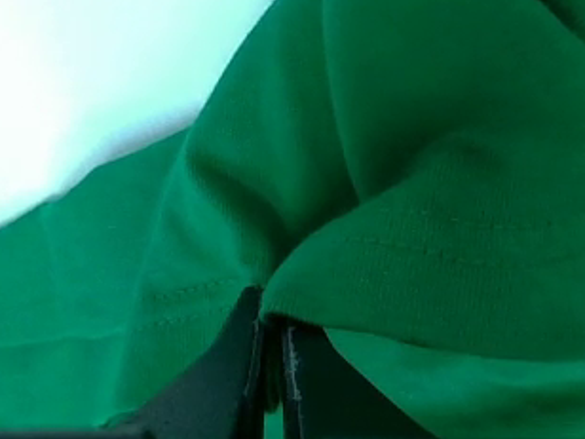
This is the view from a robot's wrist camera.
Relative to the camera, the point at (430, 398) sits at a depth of 0.177 meters.
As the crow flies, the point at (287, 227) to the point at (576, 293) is 0.060 meters.
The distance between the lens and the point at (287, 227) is 0.163 meters.
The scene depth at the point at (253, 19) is 0.162 meters.
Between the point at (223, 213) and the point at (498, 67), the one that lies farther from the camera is the point at (223, 213).
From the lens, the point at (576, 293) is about 0.144 meters away.
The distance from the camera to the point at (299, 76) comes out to 0.153 meters.
